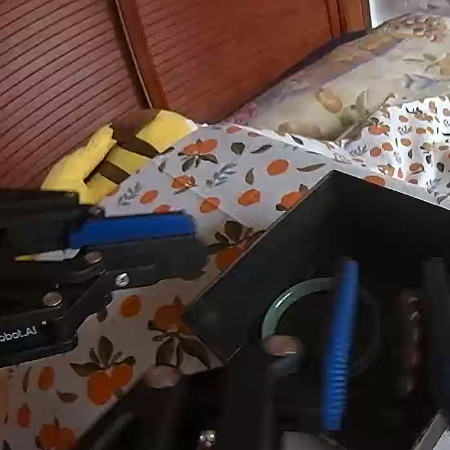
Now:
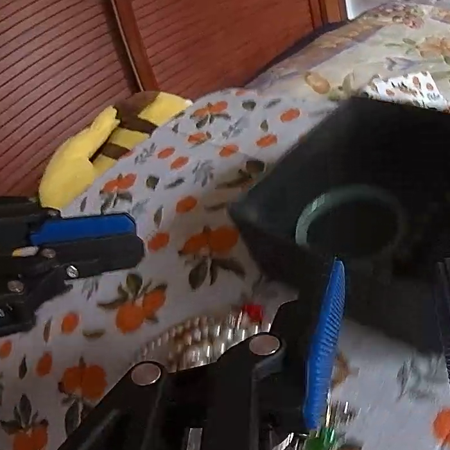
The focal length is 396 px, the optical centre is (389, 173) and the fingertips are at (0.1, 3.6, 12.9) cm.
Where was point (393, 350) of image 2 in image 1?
out of view
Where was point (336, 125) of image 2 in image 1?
[310, 209]
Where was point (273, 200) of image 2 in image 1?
[234, 295]
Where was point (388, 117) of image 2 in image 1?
[373, 200]
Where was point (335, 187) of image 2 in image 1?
[311, 277]
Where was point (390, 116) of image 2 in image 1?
[376, 199]
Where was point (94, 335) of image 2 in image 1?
[67, 397]
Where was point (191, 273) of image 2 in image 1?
[158, 351]
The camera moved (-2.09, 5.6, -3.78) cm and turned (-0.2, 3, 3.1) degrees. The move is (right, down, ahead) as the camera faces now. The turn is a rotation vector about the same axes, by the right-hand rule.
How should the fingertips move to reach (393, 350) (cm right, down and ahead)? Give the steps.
Same point in image 1: out of view, so can't triangulate
Depth by eye ≈ 18.6 cm
Right of the camera ≈ 0.2 cm
Down from the camera ≈ 9.0 cm
Offset = (right, down, depth) - fingertips = (0.2, 9.0, 18.6) - (0.1, 3.6, 12.9) = (0.1, 5.4, 5.7) cm
Would the fingertips close on that exact spot? no
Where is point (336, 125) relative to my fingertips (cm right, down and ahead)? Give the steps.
Same point in image 1: (310, 209)
Lens distortion: small
With the camera's turn undone = (310, 209) rotated by (0.2, -3, -3.1) degrees = (290, 213)
Parallax in y = 213 - 125 = 88 px
Pixels from centre = 213 - 173 = 40 px
Depth = (focal length * move down - pixels from centre * move ahead) / parallax = (396 * 5.6 - 40 * (-3.78)) / 88 = (2217.6 - (-151.2)) / 88 = 2368.8 / 88 = 26.9 cm
Right of the camera = (x - centre x) * depth / focal length = (336 - 389) * 26.9 / 396 = -3.6 cm
Down from the camera = (y - centre y) * depth / focal length = (125 - 173) * 26.9 / 396 = -3.3 cm
Offset = (right, down, depth) - fingertips = (-3.6, -3.3, 26.9) - (0.1, 3.6, 12.9) = (-3.7, -6.9, 14.0) cm
Would the fingertips close on that exact spot? no
